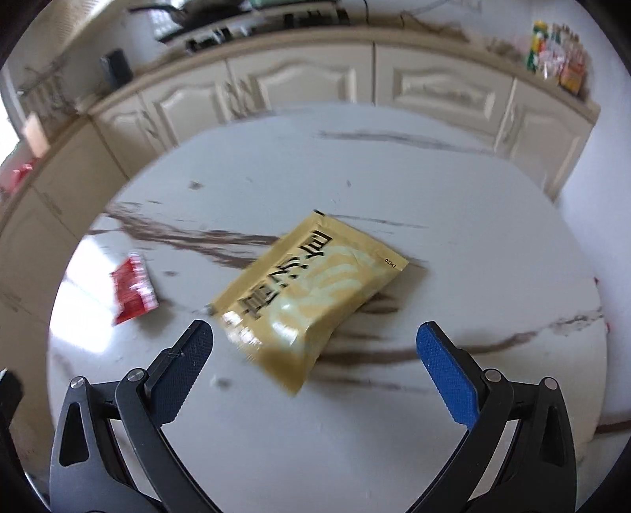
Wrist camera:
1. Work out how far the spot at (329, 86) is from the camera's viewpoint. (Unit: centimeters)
55.9 centimeters
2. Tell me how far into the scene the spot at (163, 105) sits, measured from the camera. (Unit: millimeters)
645 millimeters
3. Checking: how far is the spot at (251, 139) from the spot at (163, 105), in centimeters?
73.5 centimeters
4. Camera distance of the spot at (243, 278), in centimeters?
14.9 centimeters
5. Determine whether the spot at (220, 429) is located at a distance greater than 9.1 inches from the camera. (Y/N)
N
